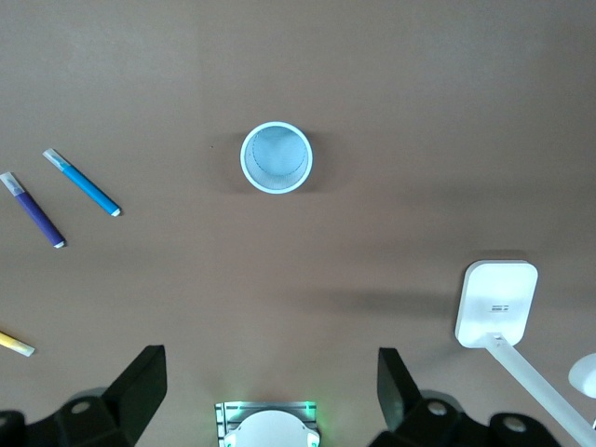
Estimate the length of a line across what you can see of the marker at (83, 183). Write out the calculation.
Real size ≈ 13.7 cm
Edges: (46, 150), (118, 214)
Size in pixels = √((118 - 46)² + (214 - 150)²) = 96 px
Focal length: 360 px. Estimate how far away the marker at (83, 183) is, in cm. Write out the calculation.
Distance = focal length · real size / size in pixels = 360 · 13.7 / 96 = 51.4 cm
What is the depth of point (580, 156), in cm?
55.2
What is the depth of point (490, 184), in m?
0.56
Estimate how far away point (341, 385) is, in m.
0.68
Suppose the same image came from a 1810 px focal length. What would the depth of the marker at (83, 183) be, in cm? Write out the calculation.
Distance = focal length · real size / size in pixels = 1810 · 13.7 / 96 = 258.3 cm
